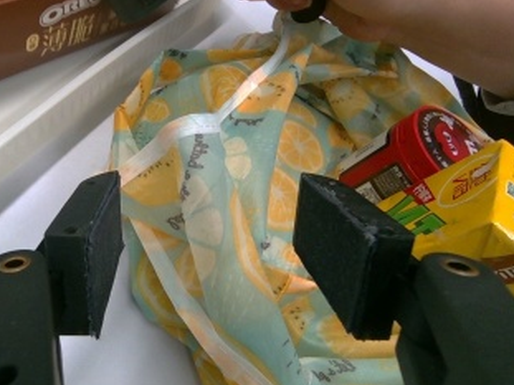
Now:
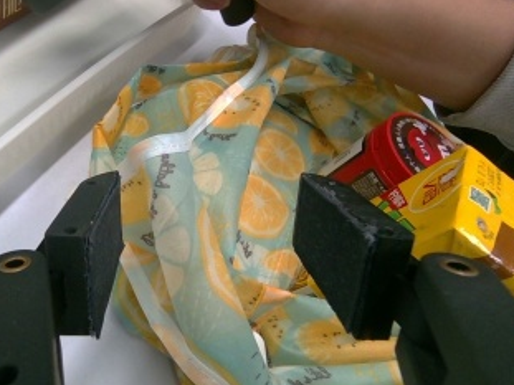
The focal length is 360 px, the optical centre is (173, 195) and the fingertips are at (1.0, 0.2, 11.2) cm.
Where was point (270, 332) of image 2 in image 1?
[292, 324]
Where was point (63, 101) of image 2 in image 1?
[83, 85]
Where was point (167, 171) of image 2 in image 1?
[201, 151]
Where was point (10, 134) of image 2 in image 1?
[32, 116]
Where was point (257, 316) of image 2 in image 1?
[280, 305]
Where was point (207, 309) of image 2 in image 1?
[239, 294]
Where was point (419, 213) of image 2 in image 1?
[449, 208]
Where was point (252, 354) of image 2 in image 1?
[283, 341]
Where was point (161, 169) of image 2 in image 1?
[194, 149]
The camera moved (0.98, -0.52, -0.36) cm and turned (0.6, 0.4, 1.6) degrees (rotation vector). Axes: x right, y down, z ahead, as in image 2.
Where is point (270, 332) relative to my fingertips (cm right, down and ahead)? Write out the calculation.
In image 1: (292, 324)
Lens distortion: small
With the camera's turn undone = (292, 324) rotated by (-0.6, -0.4, -1.6) degrees = (293, 325)
Shift in x = 293 − 270 = 23 px
Pixels from centre = 293 − 173 = 120 px
Depth = (focal length × move right − pixels from centre × move ahead) / shift = (360 × 0.98 − 120 × (-0.36)) / 23 = (352.8 − (-43.2)) / 23 = 396 / 23 = 17.2 cm
Right of the camera = (x − centre x) × depth / focal length = (270 − 173) × 17.2 / 360 = 4.6 cm
Down from the camera = (y − centre y) × depth / focal length = (332 − 195) × 17.2 / 360 = 6.5 cm
From the fingertips = (right, down, depth) − fingertips = (4.6, 6.5, 17.2) − (1.0, 0.2, 11.2) = (3.6, 6.3, 6.0) cm
If I closed now, would that point be between the fingertips? no
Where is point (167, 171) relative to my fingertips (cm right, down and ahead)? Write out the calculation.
In image 1: (201, 151)
Lens distortion: small
With the camera's turn undone = (201, 151) rotated by (-0.6, -0.4, -1.6) degrees = (197, 154)
Shift in x = 197 − 167 = 30 px
Pixels from centre = 197 − 173 = 24 px
Depth = (focal length × move right − pixels from centre × move ahead) / shift = (360 × 0.98 − 24 × (-0.36)) / 30 = (352.8 − (-8.64)) / 30 = 361.44 / 30 = 12.0 cm
Right of the camera = (x − centre x) × depth / focal length = (167 − 173) × 12.0 / 360 = -0.2 cm
Down from the camera = (y − centre y) × depth / focal length = (171 − 195) × 12.0 / 360 = -0.8 cm
From the fingertips = (right, down, depth) − fingertips = (-0.2, -0.8, 12.0) − (1.0, 0.2, 11.2) = (-1.2, -1.0, 0.8) cm
If I closed now, would that point be between the fingertips? maybe
